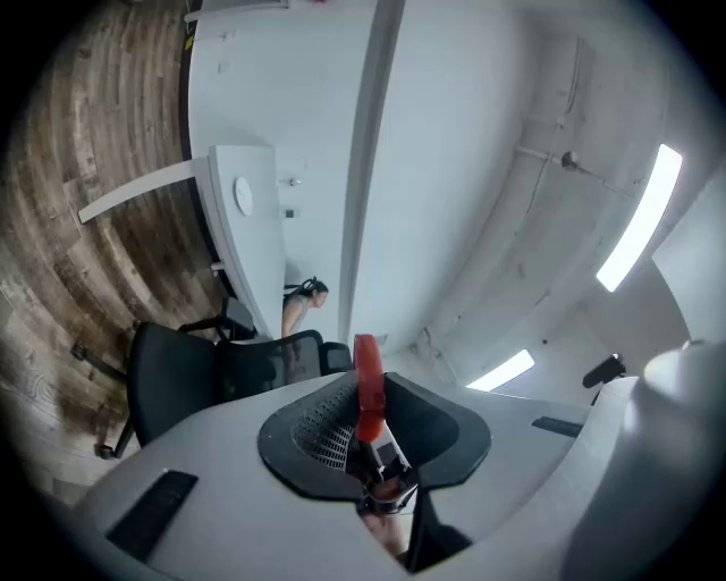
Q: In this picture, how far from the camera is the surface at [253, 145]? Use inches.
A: Somewhere near 21.2 in.
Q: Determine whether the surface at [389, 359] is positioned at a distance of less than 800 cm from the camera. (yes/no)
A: yes
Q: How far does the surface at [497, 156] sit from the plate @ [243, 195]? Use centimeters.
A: 217.9 cm
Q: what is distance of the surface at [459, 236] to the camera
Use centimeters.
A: That's 186.8 cm.
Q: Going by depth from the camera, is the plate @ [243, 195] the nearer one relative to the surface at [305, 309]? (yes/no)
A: yes
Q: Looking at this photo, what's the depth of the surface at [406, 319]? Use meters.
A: I'd say 2.759 m.
